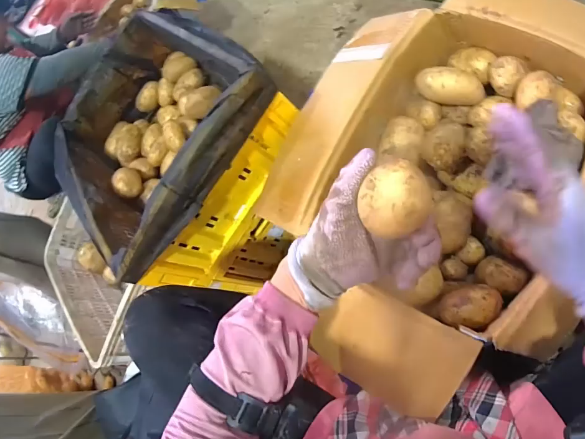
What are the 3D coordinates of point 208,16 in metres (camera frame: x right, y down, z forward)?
(-0.399, -0.840, 1.430)

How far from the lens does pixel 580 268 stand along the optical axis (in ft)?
0.689

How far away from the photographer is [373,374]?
1.526 feet

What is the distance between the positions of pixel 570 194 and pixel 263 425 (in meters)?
0.346

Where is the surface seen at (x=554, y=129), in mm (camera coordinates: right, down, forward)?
(347, -131, 420)

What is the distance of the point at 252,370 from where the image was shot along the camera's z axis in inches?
13.13

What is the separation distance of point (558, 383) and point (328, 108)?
512 mm

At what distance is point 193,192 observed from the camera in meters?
0.610

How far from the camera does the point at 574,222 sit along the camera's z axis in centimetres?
21.1

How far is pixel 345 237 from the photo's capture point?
31.5 centimetres

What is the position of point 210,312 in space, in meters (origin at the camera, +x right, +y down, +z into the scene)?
(-0.111, 0.117, 0.484)

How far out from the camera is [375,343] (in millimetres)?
458

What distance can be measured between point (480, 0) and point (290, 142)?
40.1 centimetres

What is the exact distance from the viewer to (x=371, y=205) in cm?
27.7

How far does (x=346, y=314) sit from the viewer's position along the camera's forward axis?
0.480 metres

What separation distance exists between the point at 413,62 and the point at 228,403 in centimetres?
56.3
